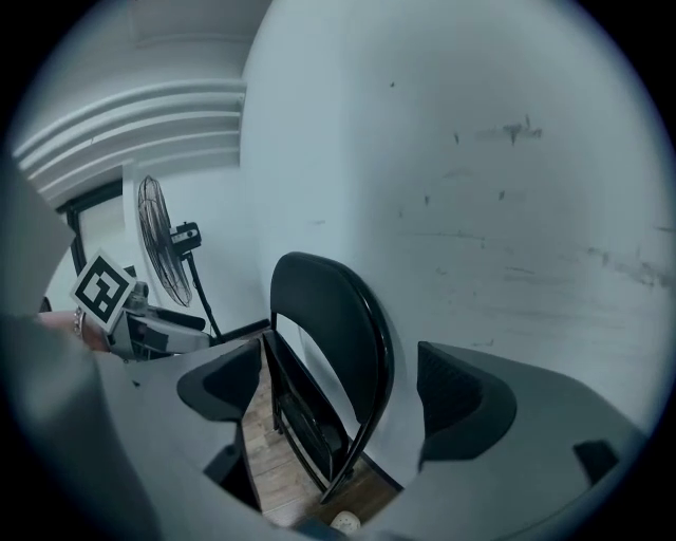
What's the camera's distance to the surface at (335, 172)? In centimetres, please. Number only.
20.4
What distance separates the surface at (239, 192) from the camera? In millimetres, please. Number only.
1128
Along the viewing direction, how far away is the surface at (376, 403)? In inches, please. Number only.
6.9
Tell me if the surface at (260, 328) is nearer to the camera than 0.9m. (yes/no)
no
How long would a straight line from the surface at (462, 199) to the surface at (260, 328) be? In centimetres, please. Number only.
178.0
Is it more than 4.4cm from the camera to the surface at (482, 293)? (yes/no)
yes
